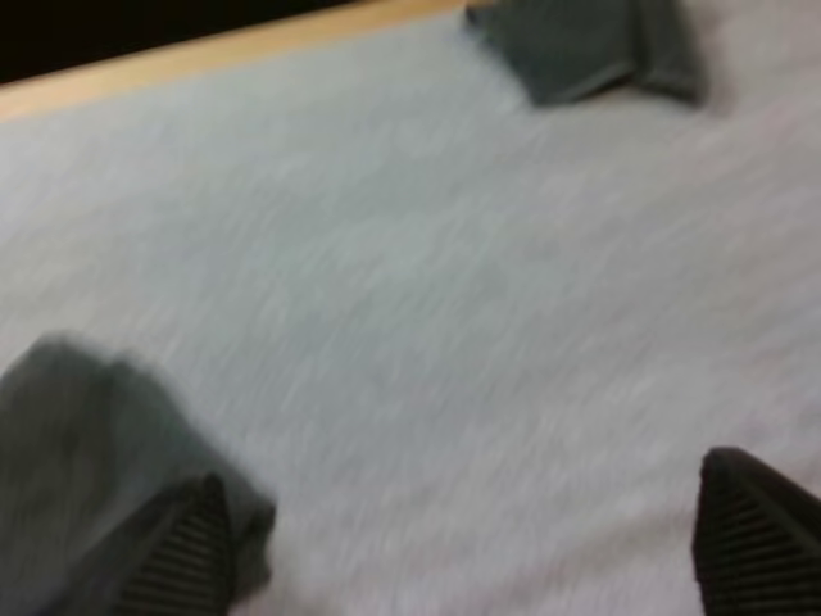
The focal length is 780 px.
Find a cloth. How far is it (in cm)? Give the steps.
Pixel: (568, 50)
Edge pixels: (497, 52), (694, 52)
Span in pixels = 694 - 497 = 197 px
Actual span ≈ 15.6 cm
Depth = focal length * actual span / span in pixels = 780 * 15.6 / 197 = 61.8 cm
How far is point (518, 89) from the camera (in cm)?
62.8
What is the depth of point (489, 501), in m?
0.379
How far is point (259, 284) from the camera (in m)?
0.488
